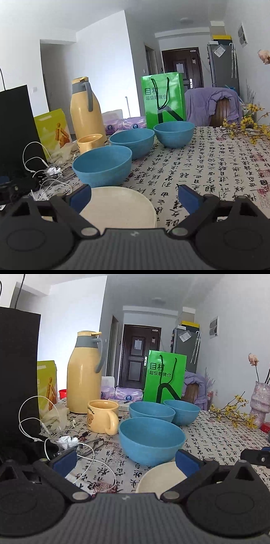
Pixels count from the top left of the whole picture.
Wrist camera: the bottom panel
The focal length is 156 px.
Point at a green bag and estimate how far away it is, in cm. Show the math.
Position in the image: (164, 377)
Edges: (146, 375), (184, 380)
Span in pixels = sqrt((184 - 146)**2 + (380 - 375)**2) = 38 px
True span ~ 16.7 cm
Depth = focal length * true span / span in pixels = 156 * 16.7 / 38 = 68.6 cm
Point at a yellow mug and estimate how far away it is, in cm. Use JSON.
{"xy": [103, 416], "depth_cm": 41.2}
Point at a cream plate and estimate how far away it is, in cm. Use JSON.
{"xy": [160, 478], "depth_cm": 24.9}
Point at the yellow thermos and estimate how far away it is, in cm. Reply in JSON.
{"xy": [84, 371], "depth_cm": 51.5}
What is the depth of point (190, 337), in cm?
270.5
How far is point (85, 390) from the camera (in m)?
0.536
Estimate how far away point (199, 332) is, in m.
2.642
